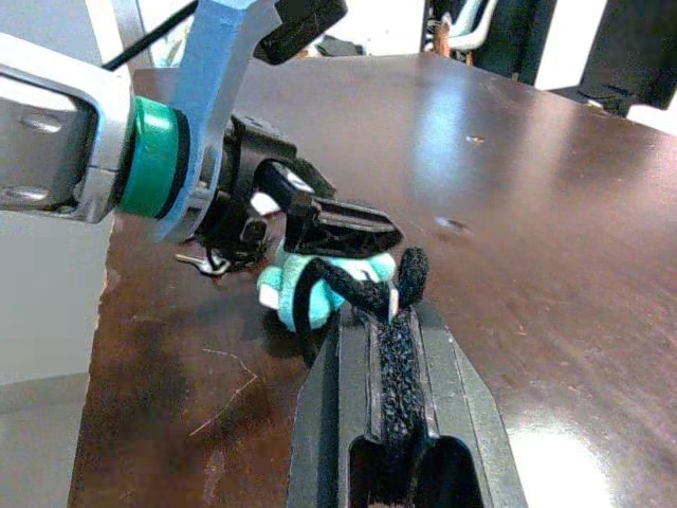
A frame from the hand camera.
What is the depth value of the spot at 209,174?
The spot at 209,174 has a depth from the camera of 18.2 centimetres.
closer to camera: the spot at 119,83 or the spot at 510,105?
Between the spot at 119,83 and the spot at 510,105, the one that comes first in depth is the spot at 119,83.
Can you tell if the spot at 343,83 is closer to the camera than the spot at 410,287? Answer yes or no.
no
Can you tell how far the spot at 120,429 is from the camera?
In camera coordinates, the spot at 120,429 has a depth of 20.4 centimetres.
